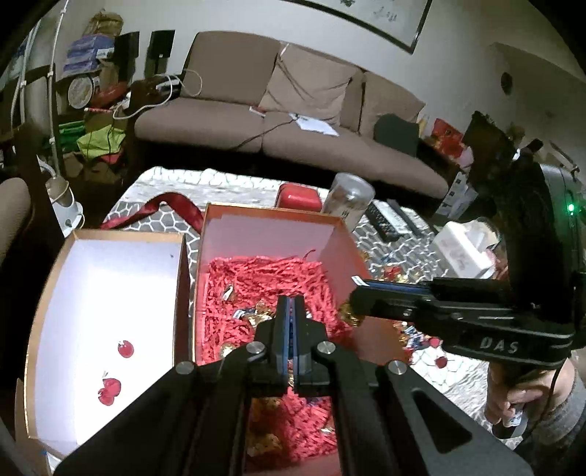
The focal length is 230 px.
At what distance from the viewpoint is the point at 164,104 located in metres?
0.868

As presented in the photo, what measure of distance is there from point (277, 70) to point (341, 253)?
134.8 centimetres

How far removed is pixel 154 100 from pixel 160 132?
0.239 meters

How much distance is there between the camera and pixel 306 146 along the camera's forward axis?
919mm

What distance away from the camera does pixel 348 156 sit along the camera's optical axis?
0.982 meters

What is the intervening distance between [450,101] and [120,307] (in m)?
2.644

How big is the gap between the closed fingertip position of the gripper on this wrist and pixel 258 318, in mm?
101

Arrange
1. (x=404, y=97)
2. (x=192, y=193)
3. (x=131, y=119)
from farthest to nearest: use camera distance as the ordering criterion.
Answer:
(x=404, y=97) > (x=131, y=119) > (x=192, y=193)

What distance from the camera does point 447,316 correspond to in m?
0.089

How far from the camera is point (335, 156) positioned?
963mm

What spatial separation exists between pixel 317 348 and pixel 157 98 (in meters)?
1.240

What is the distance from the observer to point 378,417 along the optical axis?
4.3 cm

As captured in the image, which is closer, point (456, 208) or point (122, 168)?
point (122, 168)

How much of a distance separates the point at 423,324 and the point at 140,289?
0.313 metres

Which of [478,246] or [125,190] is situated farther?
[125,190]

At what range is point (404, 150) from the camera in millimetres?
1409

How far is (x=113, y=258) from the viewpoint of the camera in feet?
0.718

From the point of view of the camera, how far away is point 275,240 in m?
0.265

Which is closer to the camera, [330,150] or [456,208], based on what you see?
[330,150]

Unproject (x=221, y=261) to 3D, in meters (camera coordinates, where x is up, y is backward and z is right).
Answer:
(-0.019, -0.266, -0.087)

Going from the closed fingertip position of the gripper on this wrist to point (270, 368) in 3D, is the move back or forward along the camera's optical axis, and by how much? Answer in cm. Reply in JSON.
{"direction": "back", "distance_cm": 6.3}

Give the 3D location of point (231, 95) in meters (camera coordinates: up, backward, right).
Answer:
(0.918, -1.132, -0.376)

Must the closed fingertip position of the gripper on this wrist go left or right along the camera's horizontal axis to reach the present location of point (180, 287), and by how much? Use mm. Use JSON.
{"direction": "left", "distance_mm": 107}

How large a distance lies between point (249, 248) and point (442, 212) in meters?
2.198

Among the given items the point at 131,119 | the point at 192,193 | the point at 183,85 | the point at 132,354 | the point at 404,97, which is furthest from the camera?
the point at 404,97

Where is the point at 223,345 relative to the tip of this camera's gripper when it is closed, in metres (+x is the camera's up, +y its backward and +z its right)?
(-0.053, -0.047, -0.060)

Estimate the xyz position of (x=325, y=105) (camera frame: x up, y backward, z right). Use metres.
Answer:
(0.874, -1.208, 0.204)
